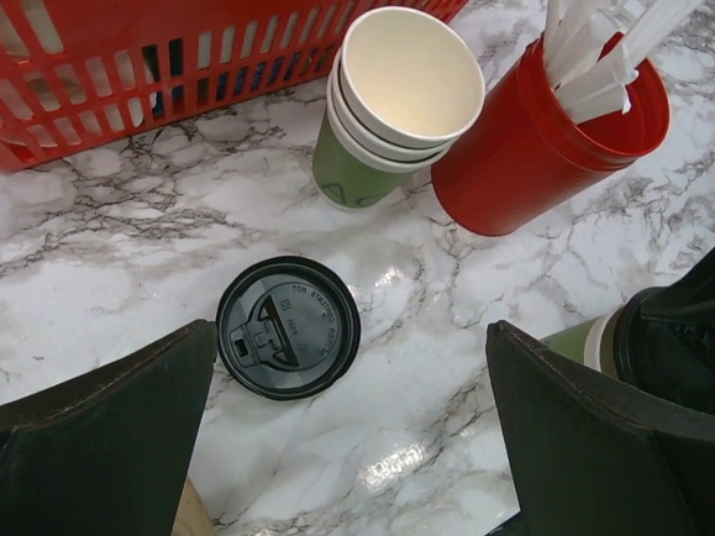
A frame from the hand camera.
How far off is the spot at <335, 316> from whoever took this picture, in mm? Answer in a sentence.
Along the camera's viewing axis, the spot at <335, 316> is 327 mm out.
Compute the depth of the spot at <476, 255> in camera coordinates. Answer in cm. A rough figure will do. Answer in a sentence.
From the lens, the spot at <476, 255> is about 42 cm away.
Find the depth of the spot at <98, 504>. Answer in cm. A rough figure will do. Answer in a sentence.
From where the picture was taken, the spot at <98, 504> is about 9 cm away.
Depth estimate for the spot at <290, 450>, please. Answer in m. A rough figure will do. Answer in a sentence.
The spot at <290, 450> lies at roughly 0.33 m from the camera.
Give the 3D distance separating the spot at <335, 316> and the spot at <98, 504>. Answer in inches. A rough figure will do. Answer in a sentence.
As the crow flies, the spot at <335, 316> to the spot at <98, 504> is 10 in.
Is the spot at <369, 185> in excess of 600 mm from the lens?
no
